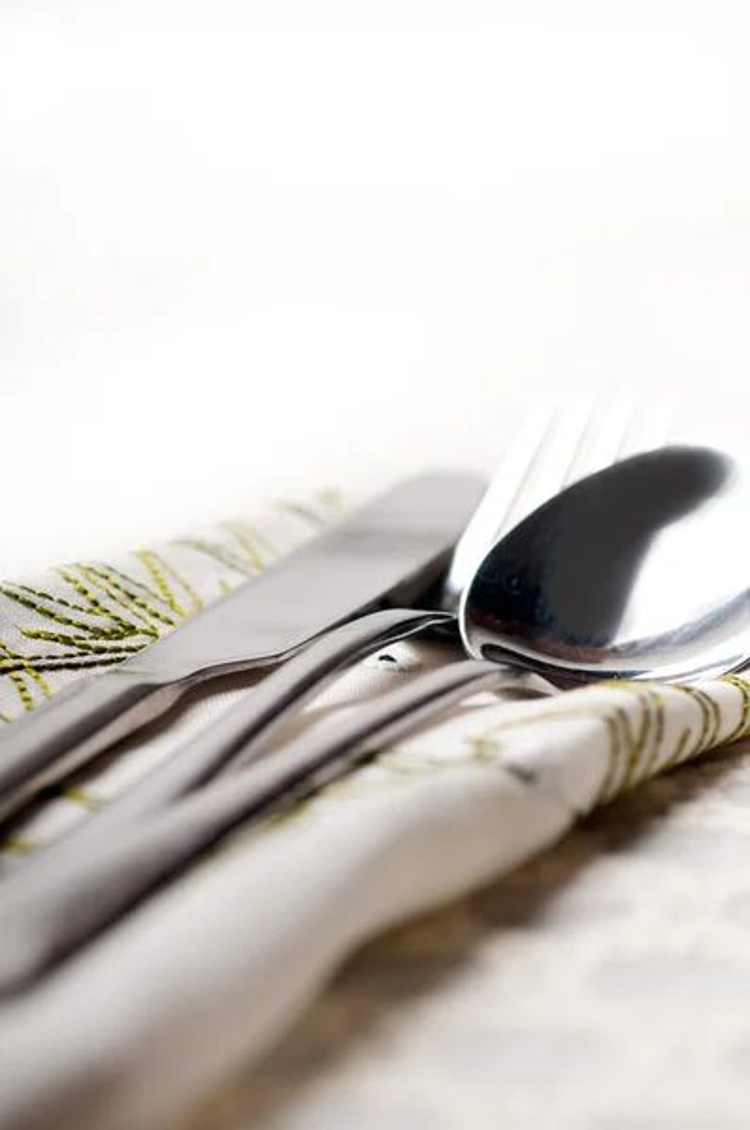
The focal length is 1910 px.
Q: i need the depth for the metal utensil at [554, 629]
(1) 10.6 inches
(2) 3.0 inches
(3) 5.6 inches
(4) 1.6 inches
A: (1) 10.6 inches
Q: Please verify whether the lens is less than 20 inches from pixel [46, 950].
(1) Yes
(2) No
A: (1) Yes
Q: Tell me how far into the scene pixel [511, 920] sits, measured from the camera.
(1) 4.6 inches
(2) 8.1 inches
A: (2) 8.1 inches
